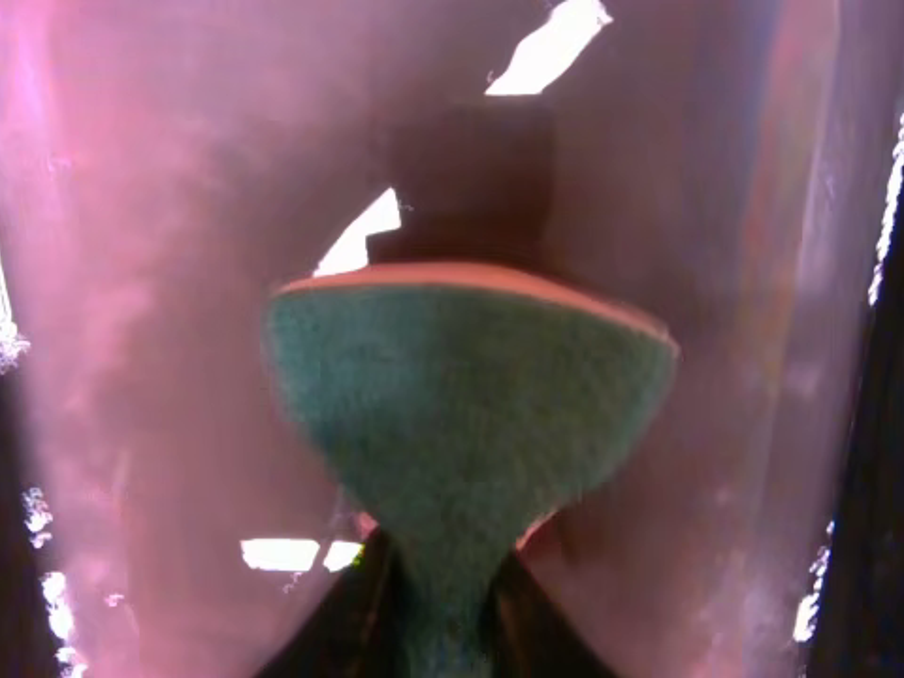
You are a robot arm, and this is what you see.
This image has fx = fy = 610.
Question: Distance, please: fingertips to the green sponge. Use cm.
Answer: 3.2 cm

